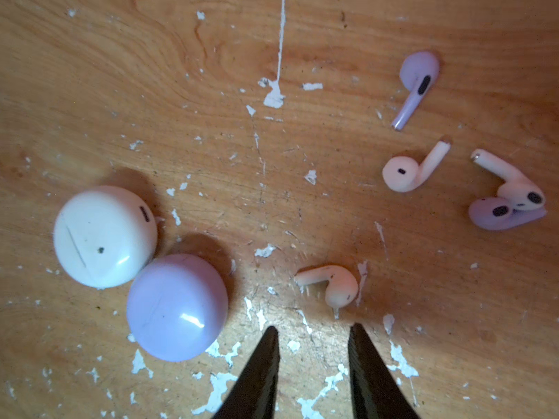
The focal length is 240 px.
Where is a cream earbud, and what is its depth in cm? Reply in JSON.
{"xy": [519, 191], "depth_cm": 9.9}
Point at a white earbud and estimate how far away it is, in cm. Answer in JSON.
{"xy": [405, 175], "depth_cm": 10.5}
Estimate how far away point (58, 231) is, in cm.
11.9
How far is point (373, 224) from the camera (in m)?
0.120
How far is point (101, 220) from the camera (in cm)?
11.5
